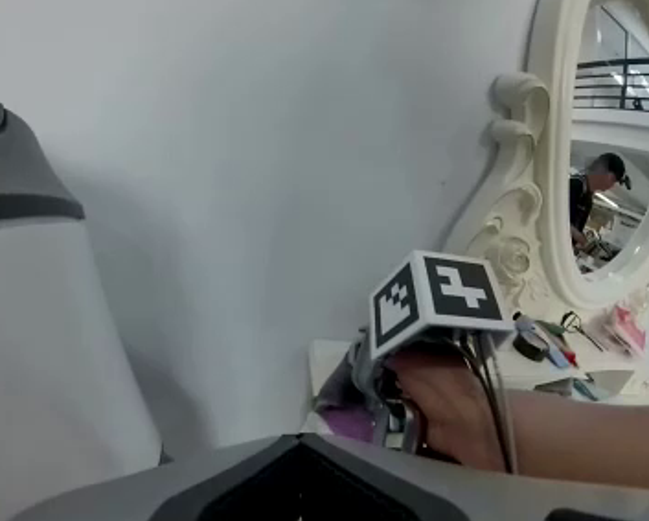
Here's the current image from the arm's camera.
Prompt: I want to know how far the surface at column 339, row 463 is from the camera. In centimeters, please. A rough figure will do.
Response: 7 centimeters

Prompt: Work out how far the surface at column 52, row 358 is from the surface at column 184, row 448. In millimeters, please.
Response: 526 millimeters

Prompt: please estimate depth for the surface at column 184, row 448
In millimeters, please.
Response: 456 millimeters

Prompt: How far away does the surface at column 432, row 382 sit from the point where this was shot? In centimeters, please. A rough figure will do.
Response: 19 centimeters

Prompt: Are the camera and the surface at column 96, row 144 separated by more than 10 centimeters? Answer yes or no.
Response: yes

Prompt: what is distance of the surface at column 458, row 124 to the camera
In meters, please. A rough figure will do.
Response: 0.33 meters

